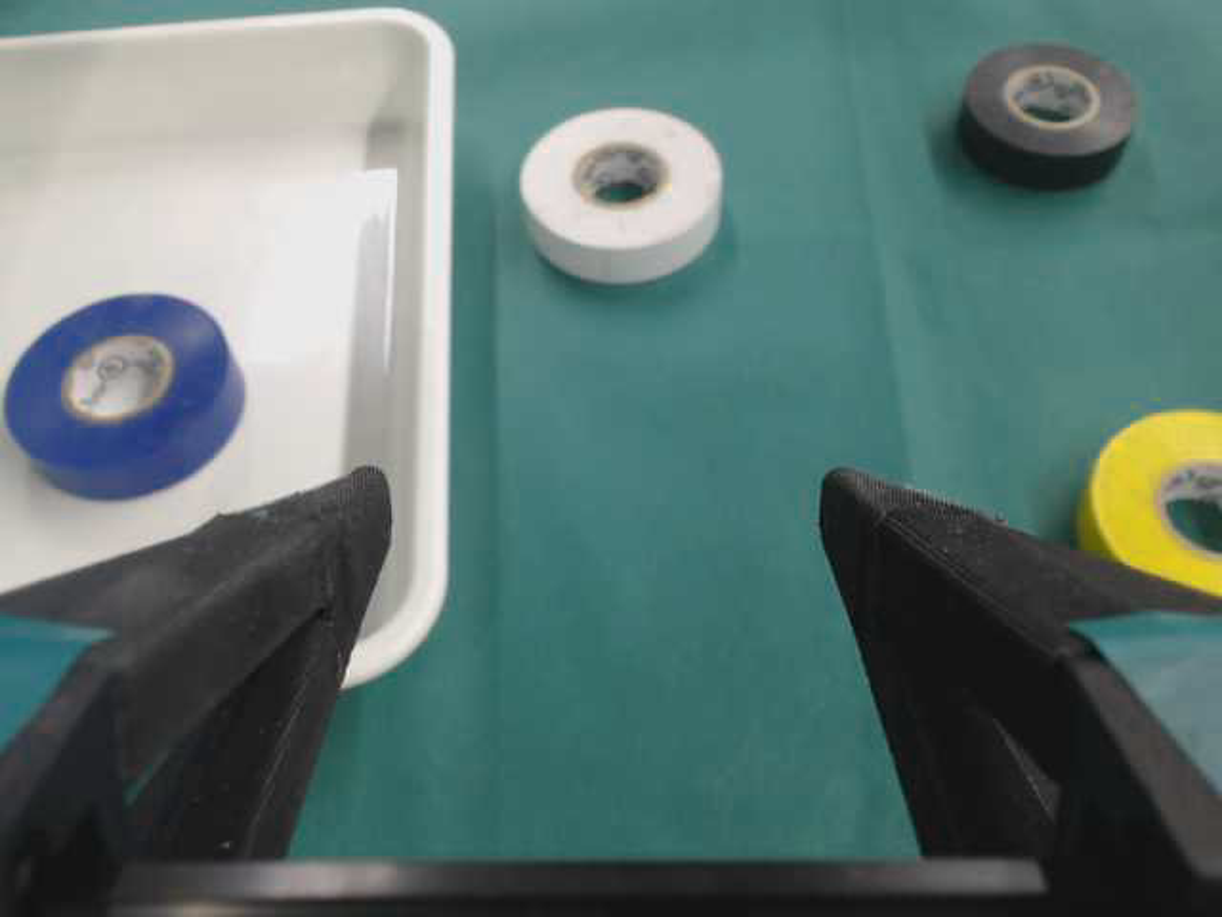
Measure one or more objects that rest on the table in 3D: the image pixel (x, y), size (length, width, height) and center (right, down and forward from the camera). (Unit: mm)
1. white tape roll: [610, 195], [74, 74, 18], [4, -99, 462] mm

